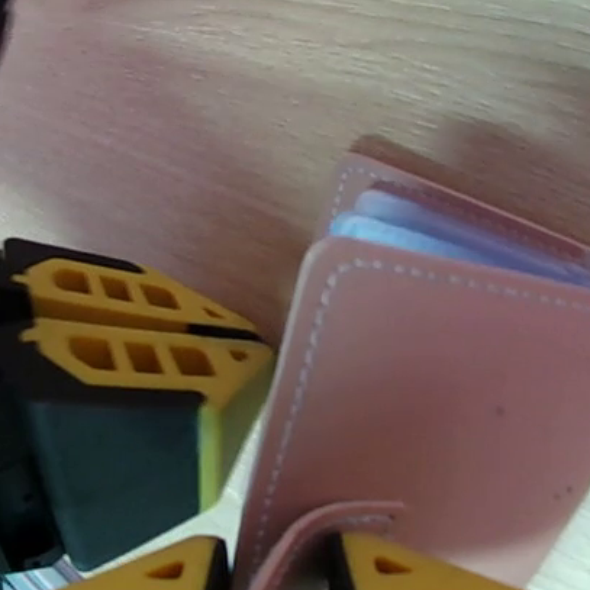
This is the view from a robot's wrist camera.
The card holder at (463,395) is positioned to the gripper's right.
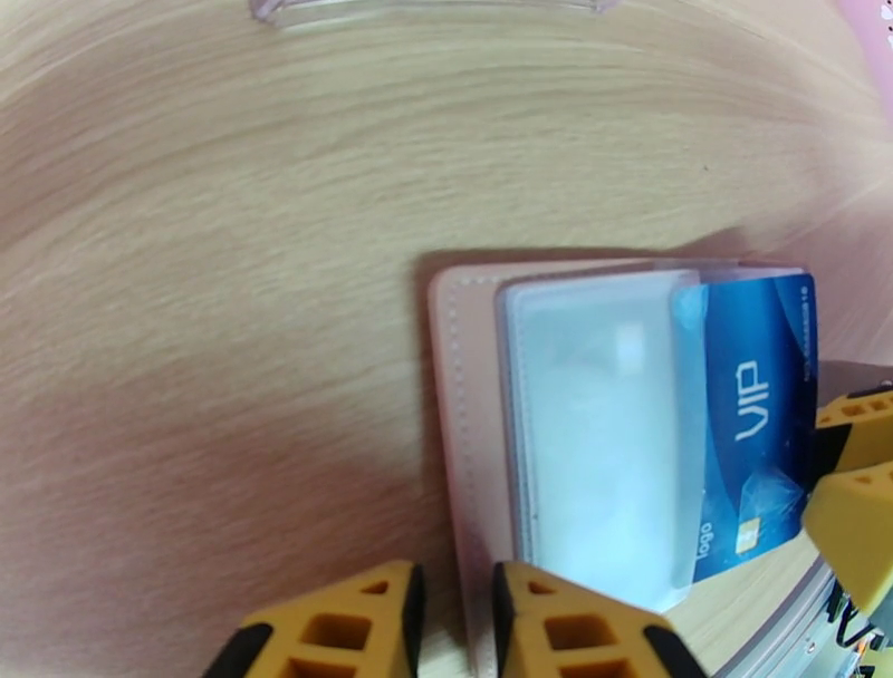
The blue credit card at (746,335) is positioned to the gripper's right.
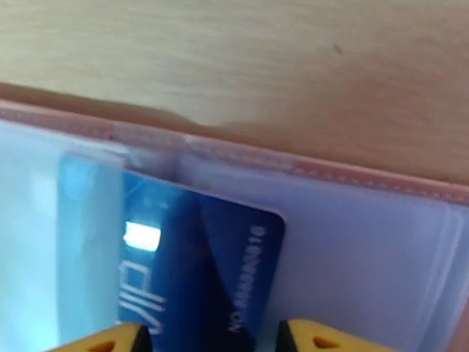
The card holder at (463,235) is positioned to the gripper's right.
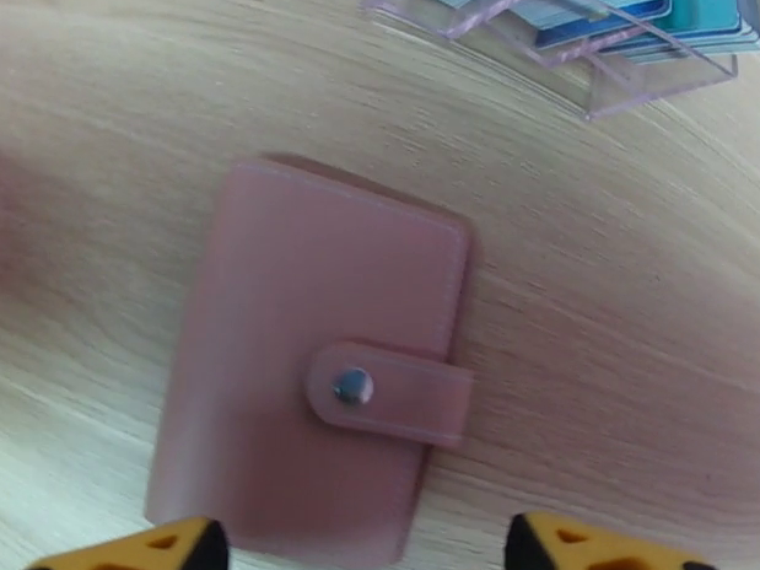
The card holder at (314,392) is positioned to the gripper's left.
